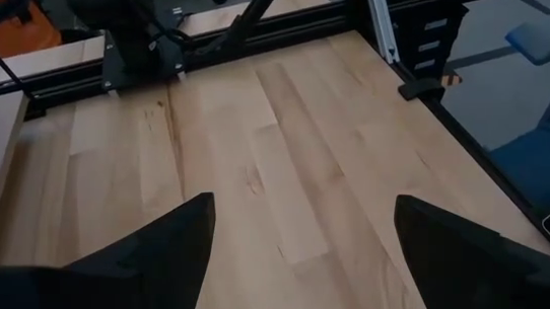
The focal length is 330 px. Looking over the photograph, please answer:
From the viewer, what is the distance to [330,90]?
1.570 ft

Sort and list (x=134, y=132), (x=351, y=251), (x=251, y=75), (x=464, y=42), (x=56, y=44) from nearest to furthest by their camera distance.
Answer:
(x=351, y=251)
(x=134, y=132)
(x=251, y=75)
(x=464, y=42)
(x=56, y=44)

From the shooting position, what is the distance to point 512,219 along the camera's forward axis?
1.066ft

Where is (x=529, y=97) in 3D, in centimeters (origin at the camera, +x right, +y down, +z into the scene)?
(131.2, -29.4, 164.2)

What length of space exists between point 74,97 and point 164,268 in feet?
1.788

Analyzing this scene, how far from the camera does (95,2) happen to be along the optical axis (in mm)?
414

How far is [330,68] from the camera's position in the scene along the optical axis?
0.513m

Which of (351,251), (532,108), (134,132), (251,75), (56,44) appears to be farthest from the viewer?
(56,44)

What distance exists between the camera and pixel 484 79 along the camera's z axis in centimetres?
176.9

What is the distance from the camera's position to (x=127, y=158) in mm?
430

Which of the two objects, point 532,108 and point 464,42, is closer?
point 532,108

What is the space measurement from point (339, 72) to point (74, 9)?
1.202 feet

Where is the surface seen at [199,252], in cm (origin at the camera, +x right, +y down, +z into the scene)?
(-2.0, 2.6, 8.8)

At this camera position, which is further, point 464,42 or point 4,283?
point 464,42

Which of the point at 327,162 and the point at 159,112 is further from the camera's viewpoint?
the point at 159,112

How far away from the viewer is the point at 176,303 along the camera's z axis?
0.074 metres

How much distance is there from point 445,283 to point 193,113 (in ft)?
1.421

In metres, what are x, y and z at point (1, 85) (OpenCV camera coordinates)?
(-0.437, -0.110, 0.533)

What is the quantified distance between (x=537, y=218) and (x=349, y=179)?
0.188m

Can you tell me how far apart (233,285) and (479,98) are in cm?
180.3

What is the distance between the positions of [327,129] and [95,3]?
1.090 ft

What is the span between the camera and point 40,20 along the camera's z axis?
216.1 cm

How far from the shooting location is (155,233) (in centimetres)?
7.4
